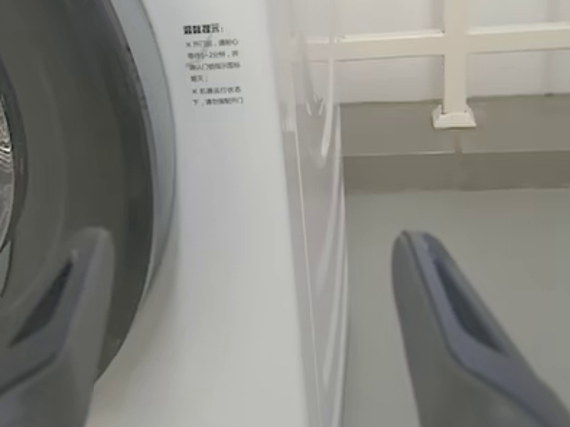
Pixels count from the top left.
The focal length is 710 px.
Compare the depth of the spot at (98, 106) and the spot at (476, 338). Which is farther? The farther one is the spot at (98, 106).
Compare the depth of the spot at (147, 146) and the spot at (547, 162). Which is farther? The farther one is the spot at (547, 162).
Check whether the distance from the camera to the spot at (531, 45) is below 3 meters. yes
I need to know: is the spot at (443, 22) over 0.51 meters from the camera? yes
